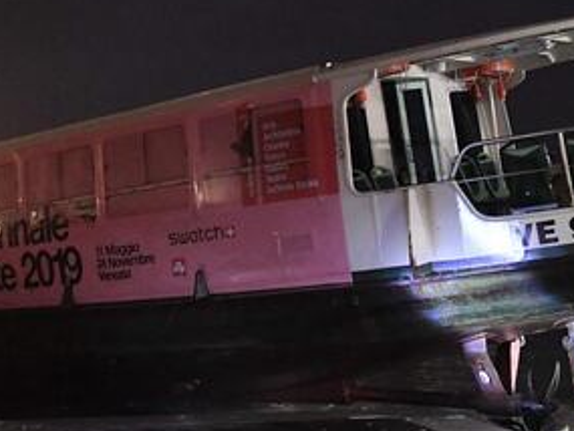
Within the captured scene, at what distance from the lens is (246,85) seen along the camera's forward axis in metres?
9.83

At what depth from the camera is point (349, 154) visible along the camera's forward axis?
9.37m

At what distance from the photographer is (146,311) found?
33.1ft

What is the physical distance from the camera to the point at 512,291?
918 centimetres

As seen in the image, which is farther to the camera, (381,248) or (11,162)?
(11,162)

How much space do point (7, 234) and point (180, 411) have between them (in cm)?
350

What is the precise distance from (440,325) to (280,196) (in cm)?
216

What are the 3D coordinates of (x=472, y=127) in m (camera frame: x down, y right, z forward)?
(-1.06, 2.16, 10.92)

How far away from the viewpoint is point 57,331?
1073 cm

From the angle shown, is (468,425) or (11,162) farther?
(11,162)

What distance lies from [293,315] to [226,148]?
2.03 meters

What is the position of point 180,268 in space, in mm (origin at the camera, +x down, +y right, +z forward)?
(639, -1286, 9990)

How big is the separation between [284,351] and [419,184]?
2.39m

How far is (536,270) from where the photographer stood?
9.16 meters

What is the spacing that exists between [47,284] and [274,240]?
11.0 ft

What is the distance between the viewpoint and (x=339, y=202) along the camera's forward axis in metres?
9.35

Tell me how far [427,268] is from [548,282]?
3.84ft

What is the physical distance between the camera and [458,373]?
11.5 metres

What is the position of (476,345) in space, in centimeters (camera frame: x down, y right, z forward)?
(153, 214, 1056)

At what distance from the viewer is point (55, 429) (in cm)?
857

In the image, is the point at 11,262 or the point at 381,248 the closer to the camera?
the point at 381,248
